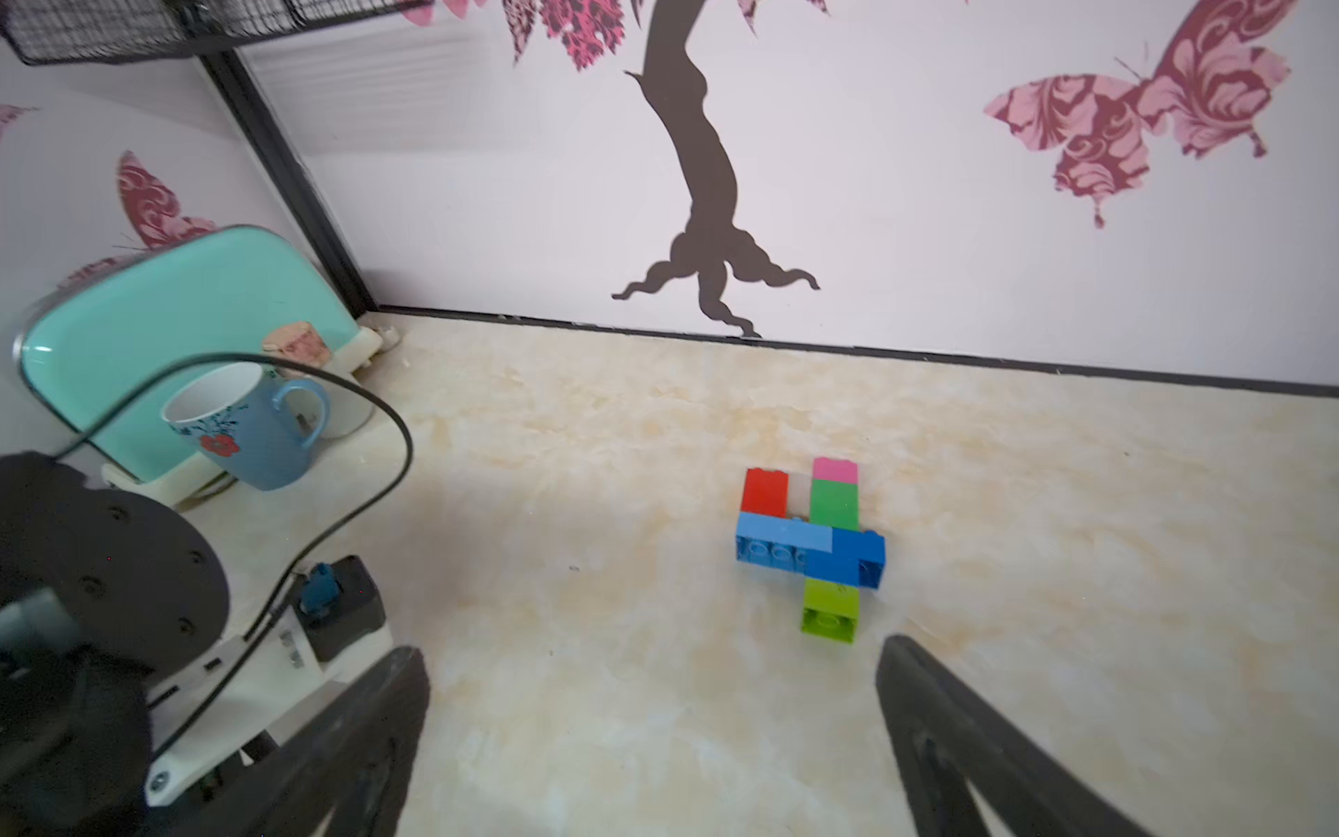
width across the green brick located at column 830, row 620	3.1 cm
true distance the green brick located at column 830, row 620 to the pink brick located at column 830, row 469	10.5 cm
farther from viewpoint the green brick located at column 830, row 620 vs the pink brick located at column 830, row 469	the pink brick
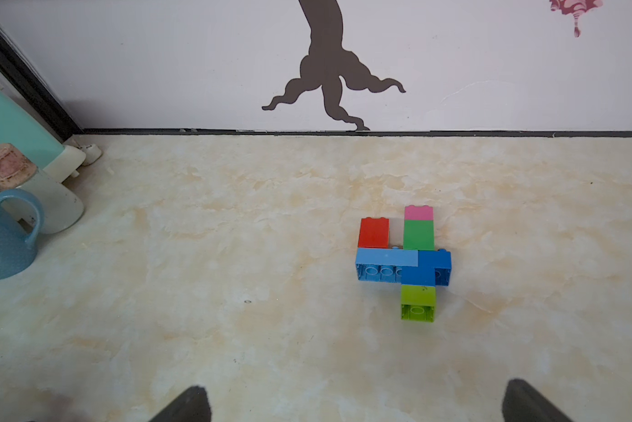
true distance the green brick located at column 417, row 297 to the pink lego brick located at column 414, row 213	9.9 cm
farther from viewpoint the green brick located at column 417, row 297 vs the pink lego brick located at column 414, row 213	the pink lego brick
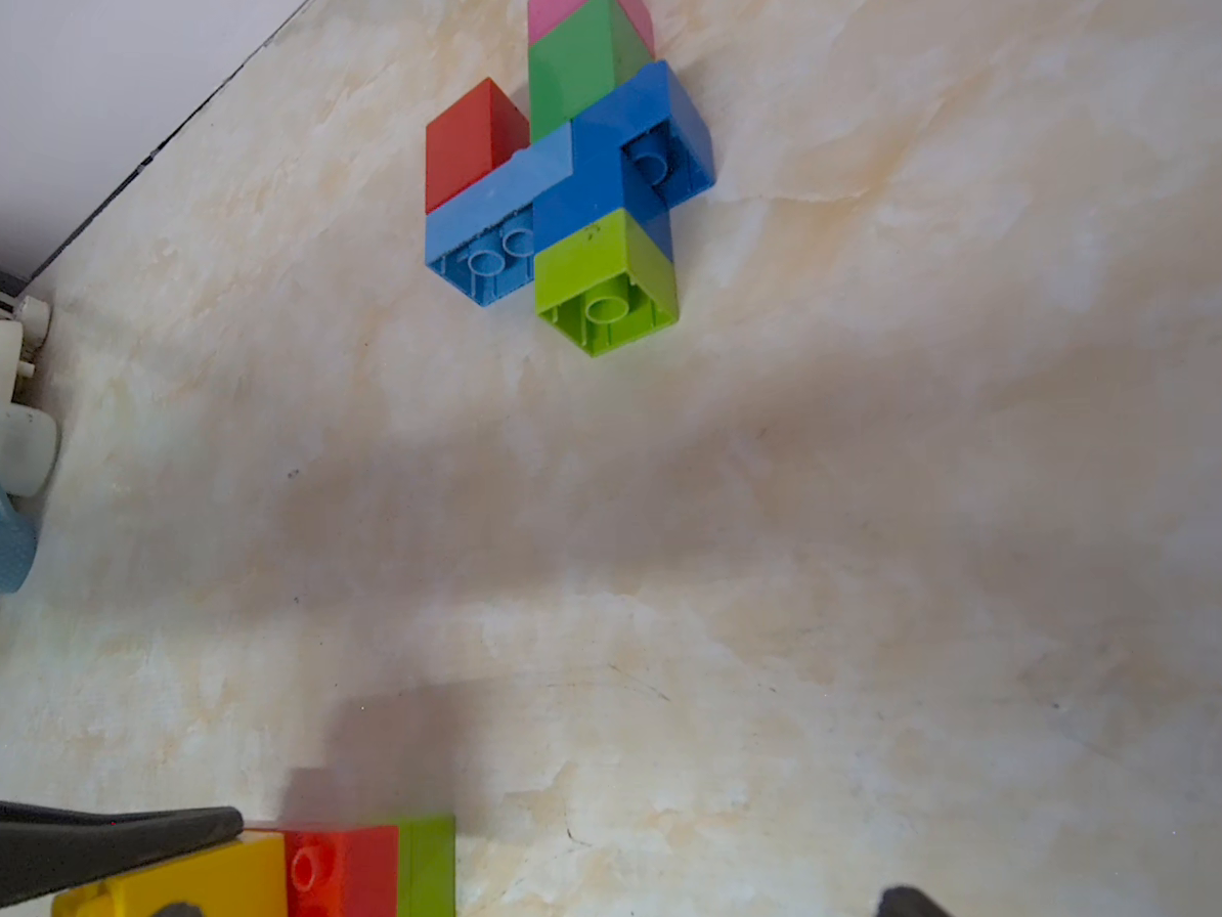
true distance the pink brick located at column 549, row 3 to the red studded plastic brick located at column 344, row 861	25.4 cm
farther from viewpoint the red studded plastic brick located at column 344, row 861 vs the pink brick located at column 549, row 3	the pink brick
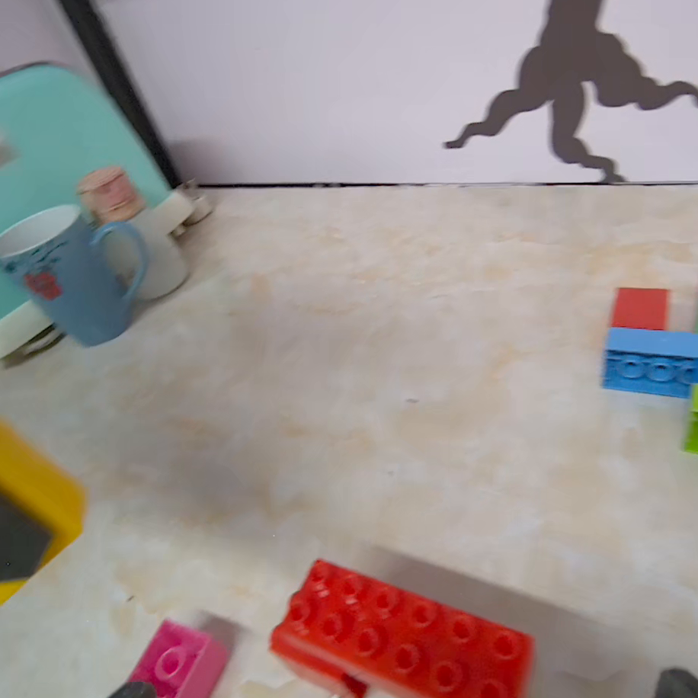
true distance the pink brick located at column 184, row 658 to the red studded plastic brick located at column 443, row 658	13.9 cm
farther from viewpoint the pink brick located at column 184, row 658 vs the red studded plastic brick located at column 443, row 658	the pink brick
